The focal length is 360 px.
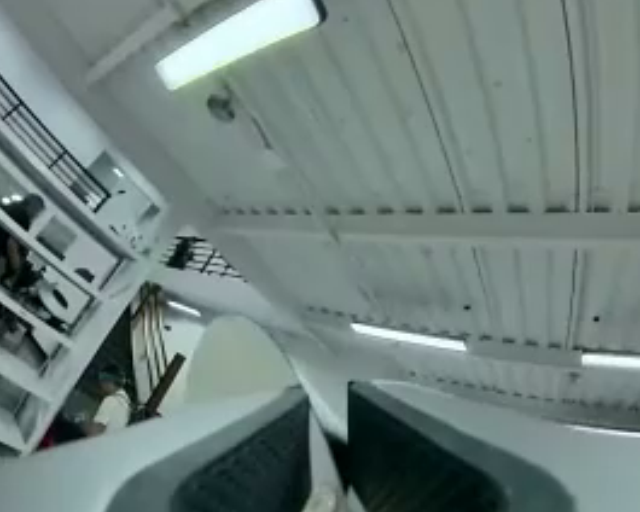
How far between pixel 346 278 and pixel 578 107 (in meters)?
2.94

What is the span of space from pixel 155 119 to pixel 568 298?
3910 mm

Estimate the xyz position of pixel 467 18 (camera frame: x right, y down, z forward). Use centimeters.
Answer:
(65.8, -104.1, 134.3)

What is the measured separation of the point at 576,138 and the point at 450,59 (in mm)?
790

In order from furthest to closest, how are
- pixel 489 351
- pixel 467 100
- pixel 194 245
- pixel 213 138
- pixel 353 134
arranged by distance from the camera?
pixel 194 245 → pixel 489 351 → pixel 213 138 → pixel 353 134 → pixel 467 100

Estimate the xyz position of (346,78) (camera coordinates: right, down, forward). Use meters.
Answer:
(0.148, -0.993, 1.893)

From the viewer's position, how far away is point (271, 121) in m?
2.45

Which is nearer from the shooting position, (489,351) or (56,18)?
(56,18)

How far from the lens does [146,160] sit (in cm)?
330.8

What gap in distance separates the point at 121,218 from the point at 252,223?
596.0 cm

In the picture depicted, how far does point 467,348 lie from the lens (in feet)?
10.88

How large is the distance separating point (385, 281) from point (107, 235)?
2.62 meters

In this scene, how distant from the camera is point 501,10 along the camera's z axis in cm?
125.1

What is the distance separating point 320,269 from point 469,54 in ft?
9.68

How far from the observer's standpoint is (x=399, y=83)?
1.78 m

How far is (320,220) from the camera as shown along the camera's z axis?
2997 millimetres

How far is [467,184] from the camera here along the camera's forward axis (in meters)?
2.21

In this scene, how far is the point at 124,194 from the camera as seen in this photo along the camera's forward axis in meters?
8.30

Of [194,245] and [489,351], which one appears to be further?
[194,245]

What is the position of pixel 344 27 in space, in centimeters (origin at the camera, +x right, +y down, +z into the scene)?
(12.0, -114.8, 162.3)

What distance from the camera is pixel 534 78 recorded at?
56.79 inches

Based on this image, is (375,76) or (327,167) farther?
(327,167)

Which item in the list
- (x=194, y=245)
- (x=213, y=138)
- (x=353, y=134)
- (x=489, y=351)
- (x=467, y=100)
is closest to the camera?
(x=467, y=100)
